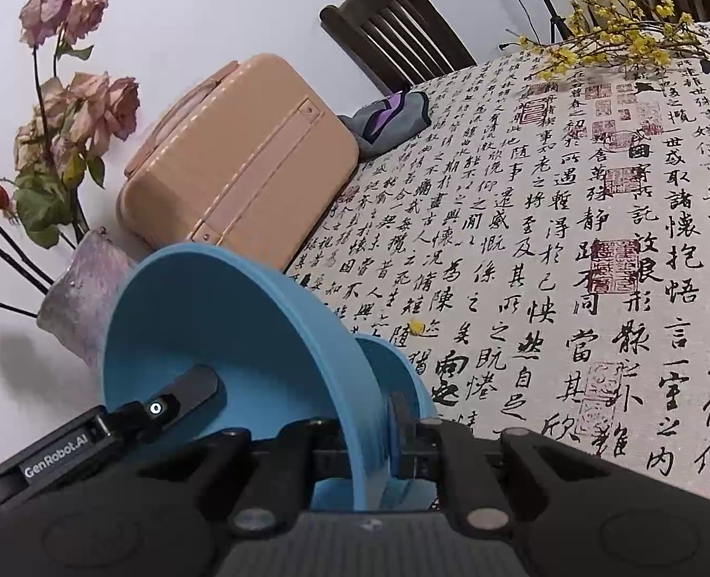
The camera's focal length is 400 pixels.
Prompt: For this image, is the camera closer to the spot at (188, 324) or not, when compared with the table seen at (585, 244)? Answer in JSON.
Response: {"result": true}

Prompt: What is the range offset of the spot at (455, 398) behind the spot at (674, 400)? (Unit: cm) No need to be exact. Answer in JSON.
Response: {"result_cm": 10}

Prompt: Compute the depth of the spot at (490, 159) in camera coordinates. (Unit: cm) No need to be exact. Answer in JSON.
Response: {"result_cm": 41}

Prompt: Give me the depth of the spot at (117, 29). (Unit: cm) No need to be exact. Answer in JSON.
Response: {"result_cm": 47}

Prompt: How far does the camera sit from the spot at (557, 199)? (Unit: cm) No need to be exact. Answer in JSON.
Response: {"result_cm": 31}

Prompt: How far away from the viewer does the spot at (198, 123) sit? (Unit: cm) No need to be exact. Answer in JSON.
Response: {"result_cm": 42}

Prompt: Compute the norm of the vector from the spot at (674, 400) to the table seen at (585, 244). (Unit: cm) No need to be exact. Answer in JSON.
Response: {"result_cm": 14}

